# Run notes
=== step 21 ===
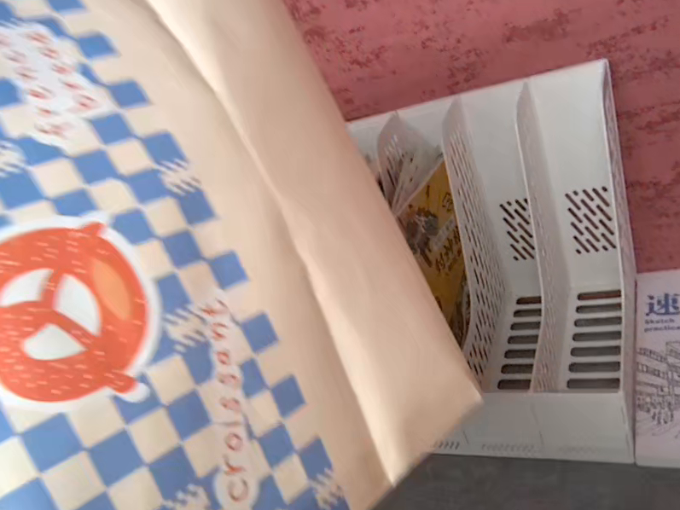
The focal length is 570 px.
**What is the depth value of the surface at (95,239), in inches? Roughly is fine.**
Relative to the camera, the surface at (95,239) sits at a depth of 8 inches.

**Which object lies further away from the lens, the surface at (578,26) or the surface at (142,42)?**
Of the surface at (578,26) and the surface at (142,42), the one sitting further away is the surface at (578,26).

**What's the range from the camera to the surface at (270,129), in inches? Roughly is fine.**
Seen from the camera, the surface at (270,129) lies at a depth of 10 inches.

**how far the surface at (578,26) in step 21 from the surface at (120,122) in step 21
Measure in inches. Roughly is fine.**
A string stretched from the surface at (578,26) in step 21 to the surface at (120,122) in step 21 would measure 19 inches.

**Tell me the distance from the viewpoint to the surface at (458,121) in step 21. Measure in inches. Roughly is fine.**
The camera is separated from the surface at (458,121) in step 21 by 25 inches.

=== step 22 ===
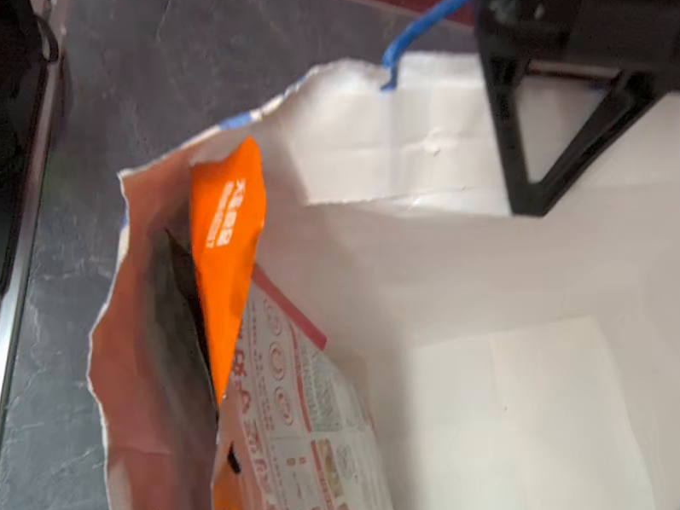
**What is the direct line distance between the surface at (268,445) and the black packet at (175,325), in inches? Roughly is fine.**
The actual distance between the surface at (268,445) and the black packet at (175,325) is close to 2 inches.

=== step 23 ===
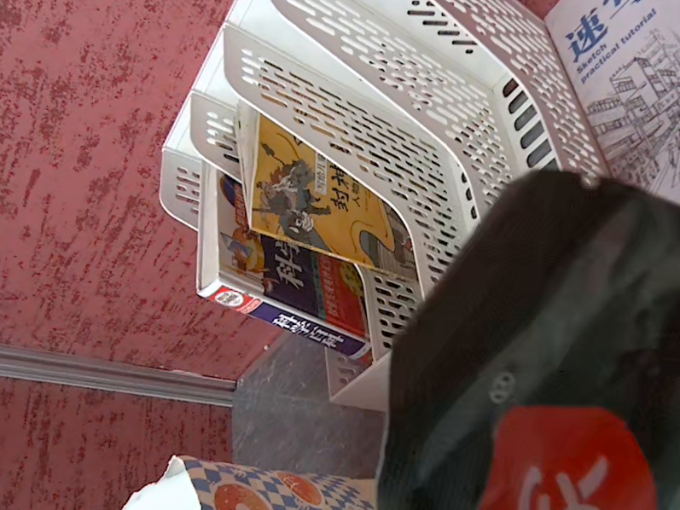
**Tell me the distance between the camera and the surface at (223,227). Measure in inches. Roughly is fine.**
From the lens, the surface at (223,227) is about 20 inches away.

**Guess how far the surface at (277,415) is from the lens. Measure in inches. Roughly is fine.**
The distance between the lens and the surface at (277,415) is 34 inches.

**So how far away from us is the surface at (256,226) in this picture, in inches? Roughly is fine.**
In camera coordinates, the surface at (256,226) has a depth of 19 inches.

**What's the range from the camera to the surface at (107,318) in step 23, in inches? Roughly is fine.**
The estimated depth of the surface at (107,318) in step 23 from the camera is 35 inches.

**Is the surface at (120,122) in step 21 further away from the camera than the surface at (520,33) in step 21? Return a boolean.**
false

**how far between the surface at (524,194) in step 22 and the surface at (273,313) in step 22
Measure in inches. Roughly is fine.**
Measured in 3D, the distance from the surface at (524,194) in step 22 to the surface at (273,313) in step 22 is 5 inches.

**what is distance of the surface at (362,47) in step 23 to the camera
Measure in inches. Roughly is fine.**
As far as I can tell, the surface at (362,47) in step 23 is 19 inches from the camera.

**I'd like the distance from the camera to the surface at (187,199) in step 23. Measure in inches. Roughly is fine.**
The depth of the surface at (187,199) in step 23 is 25 inches.

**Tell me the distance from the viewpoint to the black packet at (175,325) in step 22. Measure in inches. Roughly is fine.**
The distance between the camera and the black packet at (175,325) in step 22 comes out to 8 inches.

